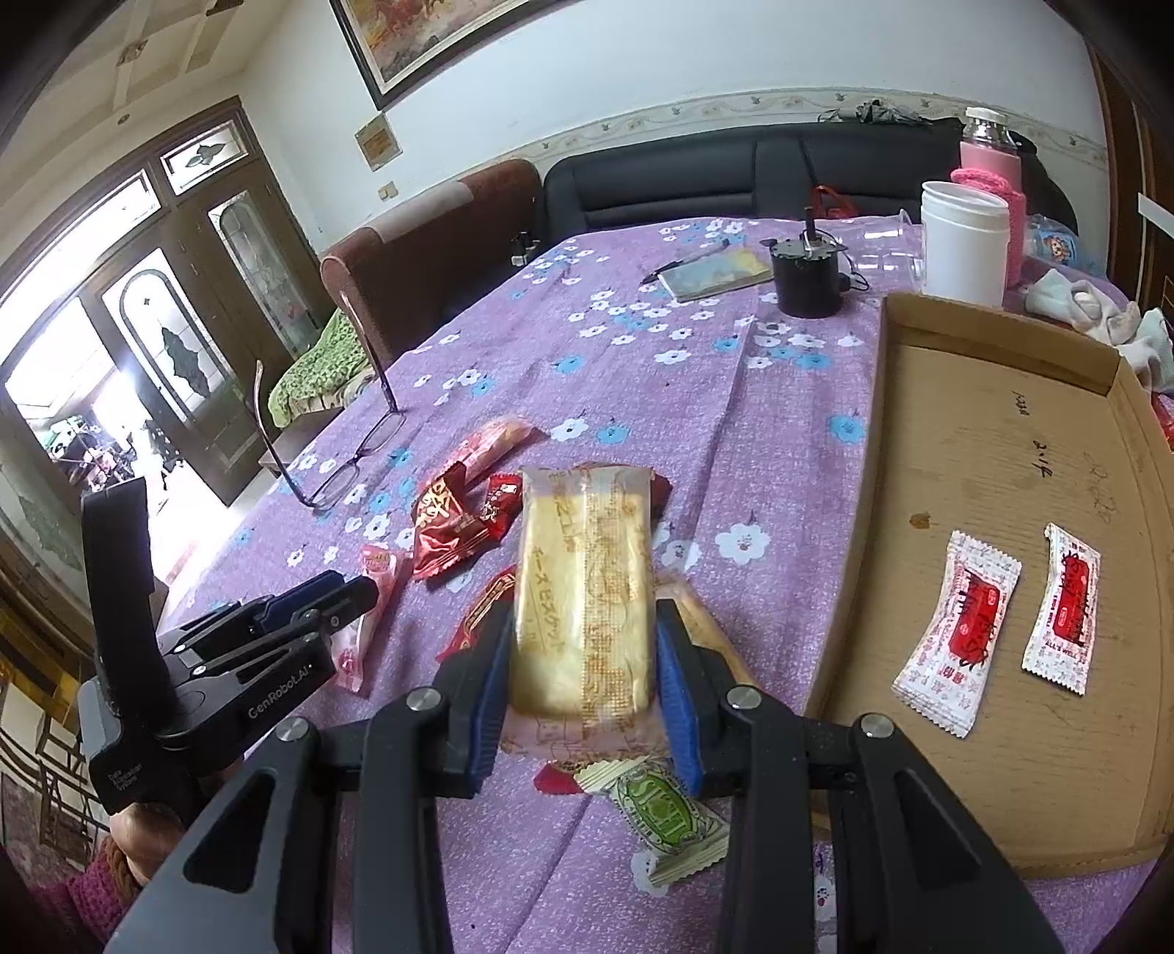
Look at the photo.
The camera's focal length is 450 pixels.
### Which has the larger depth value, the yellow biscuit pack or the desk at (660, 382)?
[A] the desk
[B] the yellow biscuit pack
A

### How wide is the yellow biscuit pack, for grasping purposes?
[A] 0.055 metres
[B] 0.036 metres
B

